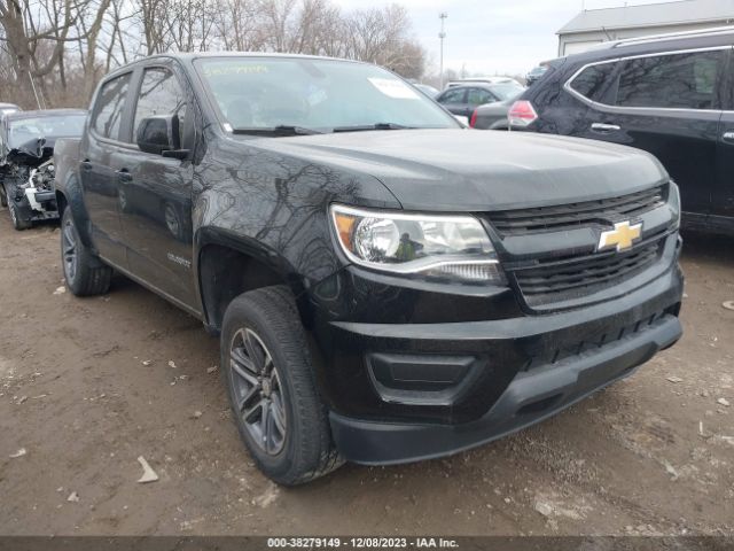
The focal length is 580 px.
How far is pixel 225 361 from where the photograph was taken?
103 inches

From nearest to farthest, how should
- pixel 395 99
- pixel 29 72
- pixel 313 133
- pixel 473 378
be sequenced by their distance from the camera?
pixel 473 378 < pixel 313 133 < pixel 395 99 < pixel 29 72

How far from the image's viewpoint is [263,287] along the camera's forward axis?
94.6 inches

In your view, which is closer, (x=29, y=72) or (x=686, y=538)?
(x=686, y=538)

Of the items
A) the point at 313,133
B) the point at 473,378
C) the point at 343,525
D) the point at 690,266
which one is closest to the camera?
the point at 473,378

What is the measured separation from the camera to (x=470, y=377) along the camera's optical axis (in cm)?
183

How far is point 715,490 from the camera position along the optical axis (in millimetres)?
2295

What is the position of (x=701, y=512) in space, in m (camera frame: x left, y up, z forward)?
(-1.25, -0.88, 2.18)

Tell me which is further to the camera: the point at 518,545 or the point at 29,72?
the point at 29,72

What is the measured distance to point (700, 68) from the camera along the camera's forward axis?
4.66 meters

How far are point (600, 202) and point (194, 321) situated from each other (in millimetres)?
3090

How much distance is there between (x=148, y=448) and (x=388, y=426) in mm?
1396

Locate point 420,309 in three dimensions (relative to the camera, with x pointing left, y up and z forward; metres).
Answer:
(-0.16, -0.10, 1.79)

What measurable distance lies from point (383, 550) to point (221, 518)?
2.11 ft

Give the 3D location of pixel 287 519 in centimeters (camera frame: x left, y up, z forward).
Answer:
(30, -93, 223)

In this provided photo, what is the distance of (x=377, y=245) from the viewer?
6.02ft

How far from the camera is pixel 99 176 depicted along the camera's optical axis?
3.86 m

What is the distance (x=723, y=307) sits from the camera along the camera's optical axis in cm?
411

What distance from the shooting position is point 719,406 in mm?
2885

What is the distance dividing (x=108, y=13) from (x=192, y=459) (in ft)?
92.1

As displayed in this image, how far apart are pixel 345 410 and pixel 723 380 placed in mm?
2319

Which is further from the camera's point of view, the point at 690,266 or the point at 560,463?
the point at 690,266

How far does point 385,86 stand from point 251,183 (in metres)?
1.58
